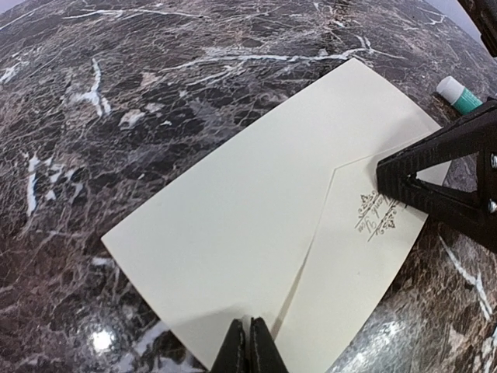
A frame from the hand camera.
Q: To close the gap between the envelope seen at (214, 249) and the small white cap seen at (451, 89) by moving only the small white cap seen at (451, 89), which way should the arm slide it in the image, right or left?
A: left
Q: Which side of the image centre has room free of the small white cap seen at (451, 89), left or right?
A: left
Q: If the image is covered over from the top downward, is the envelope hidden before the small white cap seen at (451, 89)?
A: no
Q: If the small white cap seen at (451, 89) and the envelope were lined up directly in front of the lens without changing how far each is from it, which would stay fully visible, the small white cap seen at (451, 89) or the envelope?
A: the envelope
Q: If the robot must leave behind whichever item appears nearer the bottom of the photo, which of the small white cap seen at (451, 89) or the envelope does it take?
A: the small white cap
